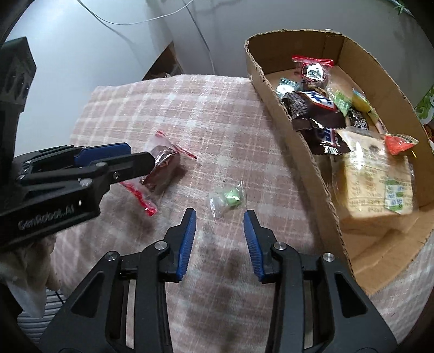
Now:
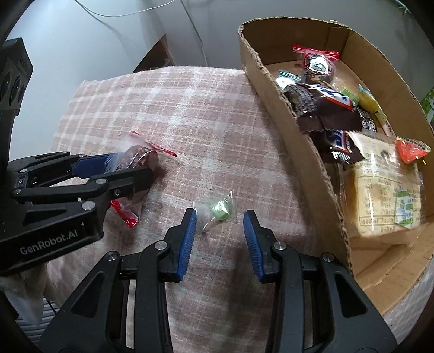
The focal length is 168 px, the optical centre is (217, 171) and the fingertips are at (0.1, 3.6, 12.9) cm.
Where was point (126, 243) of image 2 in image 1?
[147, 231]
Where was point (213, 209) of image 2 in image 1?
[226, 197]
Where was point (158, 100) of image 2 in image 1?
[175, 105]
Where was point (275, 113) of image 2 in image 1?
[276, 117]
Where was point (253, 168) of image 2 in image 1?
[259, 163]
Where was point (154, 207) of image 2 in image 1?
[174, 198]
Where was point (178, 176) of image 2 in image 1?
[195, 171]
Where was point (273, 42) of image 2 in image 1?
[274, 53]
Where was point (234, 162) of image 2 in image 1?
[243, 158]
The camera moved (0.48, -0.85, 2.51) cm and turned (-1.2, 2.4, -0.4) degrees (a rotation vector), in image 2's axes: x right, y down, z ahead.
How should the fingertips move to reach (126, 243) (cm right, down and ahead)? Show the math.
Same point in image 1: (147, 231)
Lens distortion: too large to triangulate
Depth by eye ≈ 13.2 cm
Right of the camera ≈ -8.7 cm
Down from the camera ≈ 6.8 cm
Offset = (right, down, depth) - fingertips = (-8.7, 6.8, 13.2) - (0.1, 3.6, 12.9) = (-8.8, 3.2, 0.3) cm
Is that point where the fingertips would close? no
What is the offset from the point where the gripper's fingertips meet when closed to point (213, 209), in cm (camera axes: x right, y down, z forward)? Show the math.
Same point in image 1: (226, 197)
Lens distortion: small
Corrected for the turn = (226, 197) rotated by (1.2, -2.4, 0.4) degrees = (219, 193)
Shift in y = 193 - 209 = -16 px
Pixels from centre = 193 - 171 = 22 px
Depth = (focal length · move down - pixels from centre · move ahead) / shift = (168 · (-0.85) - 22 · 2.51) / (-16) = (-142.8 - 55.22) / (-16) = -198.02 / (-16) = 12.4 cm
Right of the camera = (x - centre x) · depth / focal length = (213 - 217) · 12.4 / 168 = -0.3 cm
Down from the camera = (y - centre y) · depth / focal length = (209 - 171) · 12.4 / 168 = 2.8 cm
Offset = (right, down, depth) - fingertips = (-0.3, 2.8, 12.4) - (0.1, 3.6, 12.9) = (-0.4, -0.8, -0.5) cm
Is that point where the fingertips would close? yes
